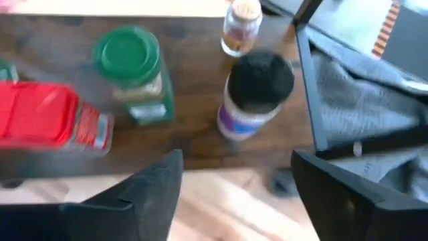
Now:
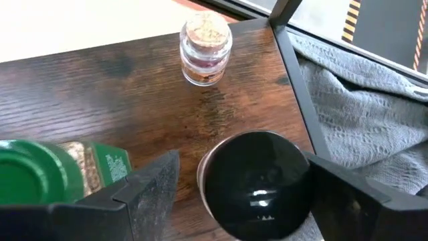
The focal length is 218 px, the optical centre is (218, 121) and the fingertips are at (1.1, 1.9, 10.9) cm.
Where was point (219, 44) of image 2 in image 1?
[253, 18]
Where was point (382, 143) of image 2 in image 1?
[373, 121]
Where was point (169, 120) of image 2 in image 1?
[205, 74]
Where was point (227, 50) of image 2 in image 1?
[257, 25]
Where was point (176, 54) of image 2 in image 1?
[220, 30]
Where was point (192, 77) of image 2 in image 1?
[227, 45]
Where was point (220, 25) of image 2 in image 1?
[255, 4]
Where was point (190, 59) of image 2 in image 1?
[230, 27]
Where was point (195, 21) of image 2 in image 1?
out of view
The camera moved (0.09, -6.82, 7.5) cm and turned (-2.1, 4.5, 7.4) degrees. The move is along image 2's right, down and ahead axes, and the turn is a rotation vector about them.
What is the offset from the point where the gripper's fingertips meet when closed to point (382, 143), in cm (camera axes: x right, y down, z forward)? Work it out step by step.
Match in image 1: (373, 121)
Lens distortion: small
Corrected for the turn = (373, 121) rotated by (2.1, -4.5, -7.4) degrees = (347, 95)
Shift in y = 95 − 143 = -48 px
Pixels from centre = 95 − 121 = -26 px
Depth = (focal length × move down − pixels from centre × move ahead) / shift = (218 × (-6.82) − (-26) × 7.5) / (-48) = (-1486.76 − (-195)) / (-48) = -1291.76 / (-48) = 26.9 cm
Right of the camera ≈ 20.5 cm
Down from the camera ≈ 2.7 cm
Offset = (right, down, depth) − fingertips = (20.5, 2.7, 26.9) − (1.1, 1.9, 10.9) = (19.4, 0.8, 16.0) cm
Between the fingers? no
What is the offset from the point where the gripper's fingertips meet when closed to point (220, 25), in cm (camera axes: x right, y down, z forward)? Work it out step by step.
Match in image 1: (255, 4)
Lens distortion: small
Corrected for the turn = (255, 4) rotated by (2.1, -4.5, -7.4) degrees = (222, -8)
Shift in y = -8 − 25 = -33 px
Pixels from centre = -8 − 121 = -129 px
Depth = (focal length × move down − pixels from centre × move ahead) / shift = (218 × (-6.82) − (-129) × 7.5) / (-33) = (-1486.76 − (-967.5)) / (-33) = -519.26 / (-33) = 15.7 cm
Right of the camera = (x − centre x) × depth / focal length = (220 − 218) × 15.7 / 218 = 0.1 cm
Down from the camera = (y − centre y) × depth / focal length = (25 − 121) × 15.7 / 218 = -6.9 cm
Offset = (right, down, depth) − fingertips = (0.1, -6.9, 15.7) − (1.1, 1.9, 10.9) = (-1.0, -8.8, 4.8) cm
Between the fingers? no
